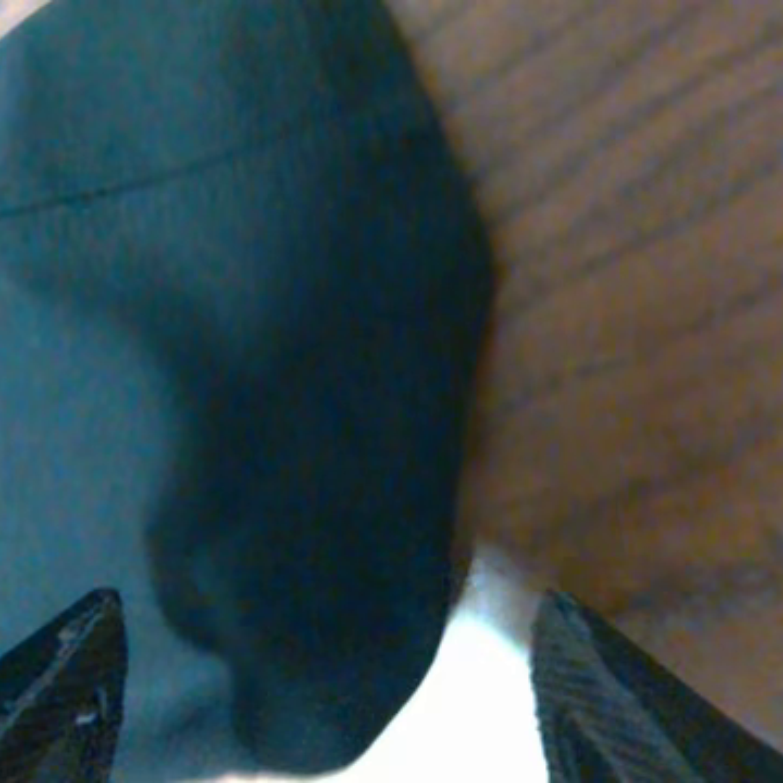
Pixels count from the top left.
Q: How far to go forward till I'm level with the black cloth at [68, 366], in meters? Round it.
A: 0.04
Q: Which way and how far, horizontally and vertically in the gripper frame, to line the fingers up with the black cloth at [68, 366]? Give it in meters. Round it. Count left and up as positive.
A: [0.05, 0.02]
